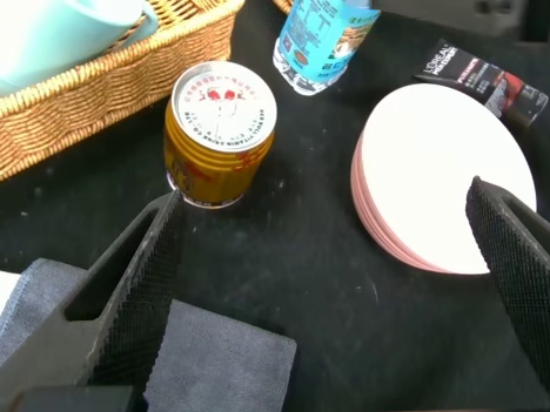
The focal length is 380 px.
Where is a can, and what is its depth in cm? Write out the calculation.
Position in the image: (221, 115)
Endpoints: (166, 127), (272, 142)
Apparent size = √((272 − 166)² + (142 − 127)²) = 107 px
True size ≈ 6.1 cm
Distance = focal length × true size / apparent size = 380 × 6.1 / 107 = 21.7 cm
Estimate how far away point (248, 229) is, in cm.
28.7
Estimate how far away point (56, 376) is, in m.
0.064
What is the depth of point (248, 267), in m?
0.278
